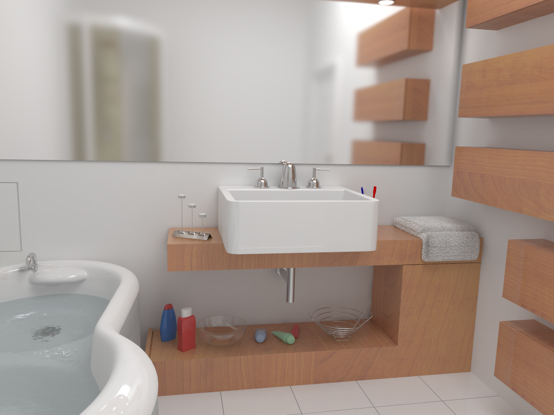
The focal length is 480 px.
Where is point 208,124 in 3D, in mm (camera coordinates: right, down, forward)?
(-341, -413, 2372)

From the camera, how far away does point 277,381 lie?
7.49 ft

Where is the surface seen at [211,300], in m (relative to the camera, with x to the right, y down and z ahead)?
(-0.34, 0.49, 2.53)

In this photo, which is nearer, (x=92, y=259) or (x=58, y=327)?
(x=58, y=327)

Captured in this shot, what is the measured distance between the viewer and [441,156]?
2642 mm

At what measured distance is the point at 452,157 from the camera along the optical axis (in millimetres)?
2641

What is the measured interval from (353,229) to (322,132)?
67 centimetres

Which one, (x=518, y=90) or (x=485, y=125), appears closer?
(x=518, y=90)

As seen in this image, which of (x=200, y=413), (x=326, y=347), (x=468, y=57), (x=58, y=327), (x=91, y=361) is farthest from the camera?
(x=468, y=57)

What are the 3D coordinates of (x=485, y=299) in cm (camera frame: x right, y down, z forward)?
(103, 45, 236)

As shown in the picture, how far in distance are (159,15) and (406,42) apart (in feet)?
4.11

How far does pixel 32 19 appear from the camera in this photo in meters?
2.15

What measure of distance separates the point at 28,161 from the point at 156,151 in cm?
58

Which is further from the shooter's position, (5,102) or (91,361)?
(5,102)

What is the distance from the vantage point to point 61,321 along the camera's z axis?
6.24ft

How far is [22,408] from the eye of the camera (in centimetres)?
131

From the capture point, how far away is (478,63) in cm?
214

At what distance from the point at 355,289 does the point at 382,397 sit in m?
0.63

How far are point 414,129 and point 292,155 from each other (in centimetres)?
68

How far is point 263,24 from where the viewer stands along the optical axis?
92.4 inches

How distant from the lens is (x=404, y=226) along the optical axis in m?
2.49

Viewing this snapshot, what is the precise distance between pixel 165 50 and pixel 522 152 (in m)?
1.63

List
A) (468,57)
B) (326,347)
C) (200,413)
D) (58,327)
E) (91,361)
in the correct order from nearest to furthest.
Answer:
(91,361) < (58,327) < (200,413) < (326,347) < (468,57)
